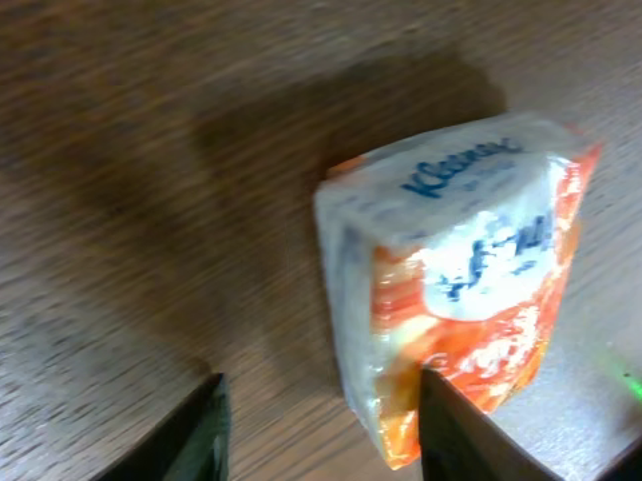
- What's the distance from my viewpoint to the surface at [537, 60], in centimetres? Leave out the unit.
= 9.5
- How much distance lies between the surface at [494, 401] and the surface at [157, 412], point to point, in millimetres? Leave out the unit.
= 81
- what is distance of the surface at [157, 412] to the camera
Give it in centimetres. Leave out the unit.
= 9.5
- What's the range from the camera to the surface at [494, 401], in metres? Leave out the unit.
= 0.109
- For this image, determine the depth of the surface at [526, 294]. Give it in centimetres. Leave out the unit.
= 9.1
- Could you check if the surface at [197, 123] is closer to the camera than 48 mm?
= nope
